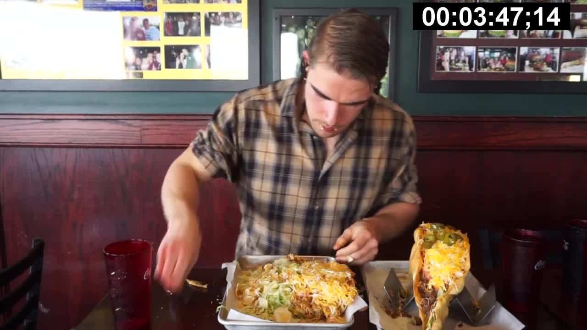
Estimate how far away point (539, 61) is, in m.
2.115
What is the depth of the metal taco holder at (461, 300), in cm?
103.3
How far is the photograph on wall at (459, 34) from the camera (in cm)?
210.9
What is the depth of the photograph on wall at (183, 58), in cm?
214.5
